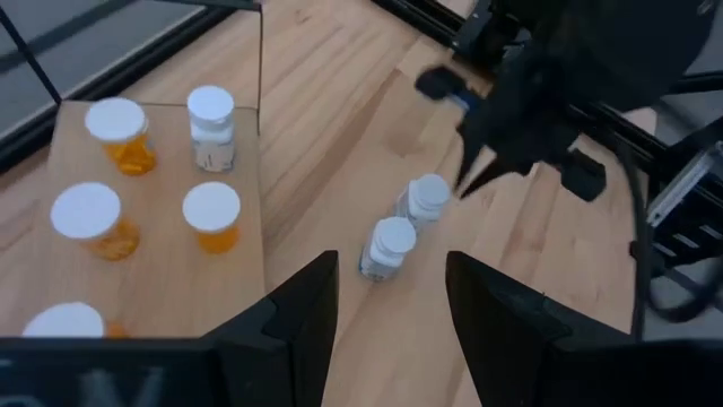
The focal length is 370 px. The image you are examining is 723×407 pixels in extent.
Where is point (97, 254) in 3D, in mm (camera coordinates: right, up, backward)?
(-229, -41, -311)

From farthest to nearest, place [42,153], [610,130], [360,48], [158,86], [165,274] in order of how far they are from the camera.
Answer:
[610,130]
[360,48]
[158,86]
[42,153]
[165,274]

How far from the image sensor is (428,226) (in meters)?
0.480

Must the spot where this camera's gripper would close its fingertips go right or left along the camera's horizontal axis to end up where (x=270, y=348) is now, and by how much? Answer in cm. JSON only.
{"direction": "left", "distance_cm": 2.4}

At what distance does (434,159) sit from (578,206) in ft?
0.807

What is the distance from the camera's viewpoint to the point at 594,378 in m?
0.050

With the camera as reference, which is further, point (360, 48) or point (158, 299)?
point (360, 48)

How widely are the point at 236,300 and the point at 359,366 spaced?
0.480 ft

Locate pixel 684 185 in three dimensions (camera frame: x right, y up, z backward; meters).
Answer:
(0.514, 0.034, -0.580)

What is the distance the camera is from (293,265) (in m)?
0.411

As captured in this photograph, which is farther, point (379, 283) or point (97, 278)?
point (379, 283)

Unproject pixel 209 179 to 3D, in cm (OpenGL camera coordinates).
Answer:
(-16.1, 2.9, -38.1)

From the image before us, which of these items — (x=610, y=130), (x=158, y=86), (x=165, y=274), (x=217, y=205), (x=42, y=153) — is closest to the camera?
(x=217, y=205)

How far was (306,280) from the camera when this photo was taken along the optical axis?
0.082 metres

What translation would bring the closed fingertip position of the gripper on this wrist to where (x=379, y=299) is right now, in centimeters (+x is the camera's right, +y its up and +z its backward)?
(0.7, -8.6, -31.1)

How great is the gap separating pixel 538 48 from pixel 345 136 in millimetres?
285

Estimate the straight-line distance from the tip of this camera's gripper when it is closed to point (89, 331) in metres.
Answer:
0.244

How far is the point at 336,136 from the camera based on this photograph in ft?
1.654

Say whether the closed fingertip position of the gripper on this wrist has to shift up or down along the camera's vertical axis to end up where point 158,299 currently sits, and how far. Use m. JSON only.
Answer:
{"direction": "down", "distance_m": 0.062}

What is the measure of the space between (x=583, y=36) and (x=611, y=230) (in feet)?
1.537

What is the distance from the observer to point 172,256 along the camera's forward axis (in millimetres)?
340

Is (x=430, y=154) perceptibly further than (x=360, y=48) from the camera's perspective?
No

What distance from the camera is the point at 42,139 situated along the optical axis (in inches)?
15.49

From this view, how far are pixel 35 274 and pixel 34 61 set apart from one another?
18.9 centimetres

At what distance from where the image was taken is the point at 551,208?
1.805 feet

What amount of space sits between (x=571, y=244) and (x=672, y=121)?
433 millimetres

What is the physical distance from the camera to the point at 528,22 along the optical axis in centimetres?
55.4
